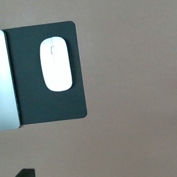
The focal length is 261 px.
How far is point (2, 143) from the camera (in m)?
0.57
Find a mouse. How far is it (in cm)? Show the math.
Position in the image: (57, 64)
Edge pixels: (51, 38), (59, 91)
Size in pixels = sqrt((59 - 51)**2 + (91 - 38)**2) = 54 px
Real size ~ 11.3 cm
Depth = focal length * real size / size in pixels = 261 * 11.3 / 54 = 54.6 cm
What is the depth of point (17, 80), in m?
0.55
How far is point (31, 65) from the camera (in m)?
0.55
